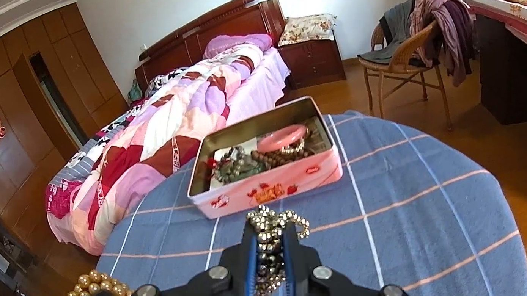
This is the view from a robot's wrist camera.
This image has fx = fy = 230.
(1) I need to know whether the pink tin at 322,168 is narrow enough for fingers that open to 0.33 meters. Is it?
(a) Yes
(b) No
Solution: a
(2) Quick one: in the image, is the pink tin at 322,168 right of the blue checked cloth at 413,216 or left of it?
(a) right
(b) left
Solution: b
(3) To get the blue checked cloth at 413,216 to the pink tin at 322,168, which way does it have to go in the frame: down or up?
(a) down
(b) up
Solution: b
